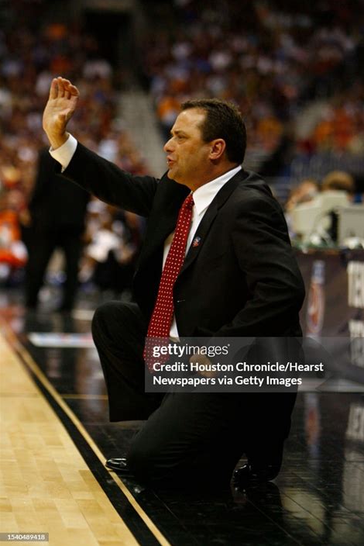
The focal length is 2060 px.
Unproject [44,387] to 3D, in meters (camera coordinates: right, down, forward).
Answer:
(-0.88, 0.73, 13.15)

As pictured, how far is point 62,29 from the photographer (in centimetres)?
4475

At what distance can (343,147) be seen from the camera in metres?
38.6

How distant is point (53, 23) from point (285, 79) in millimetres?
5654

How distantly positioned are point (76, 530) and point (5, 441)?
2.89 metres

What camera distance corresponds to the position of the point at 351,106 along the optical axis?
138ft

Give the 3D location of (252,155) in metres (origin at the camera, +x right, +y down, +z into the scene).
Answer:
(1.37, -2.30, 40.31)

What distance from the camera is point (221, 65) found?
1758 inches

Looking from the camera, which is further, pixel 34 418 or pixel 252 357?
pixel 34 418

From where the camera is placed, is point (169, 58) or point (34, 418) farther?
point (169, 58)

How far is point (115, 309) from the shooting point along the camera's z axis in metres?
8.84

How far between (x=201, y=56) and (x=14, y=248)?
15921 mm

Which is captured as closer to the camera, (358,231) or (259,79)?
(358,231)

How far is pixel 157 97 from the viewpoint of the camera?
141 ft

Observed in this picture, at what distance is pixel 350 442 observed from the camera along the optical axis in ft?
33.9

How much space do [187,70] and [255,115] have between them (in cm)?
280

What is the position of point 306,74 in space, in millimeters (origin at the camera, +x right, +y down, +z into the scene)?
(2736, -4355, 45311)

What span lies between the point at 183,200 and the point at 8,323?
12.7m

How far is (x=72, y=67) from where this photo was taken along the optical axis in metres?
42.8

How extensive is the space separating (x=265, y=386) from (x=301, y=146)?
107 ft

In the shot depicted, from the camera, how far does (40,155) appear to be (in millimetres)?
23860

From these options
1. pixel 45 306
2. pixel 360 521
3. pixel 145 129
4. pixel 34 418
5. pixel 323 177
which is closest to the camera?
pixel 360 521

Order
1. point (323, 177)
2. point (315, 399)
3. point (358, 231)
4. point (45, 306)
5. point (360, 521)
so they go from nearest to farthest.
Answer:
point (360, 521), point (315, 399), point (358, 231), point (45, 306), point (323, 177)
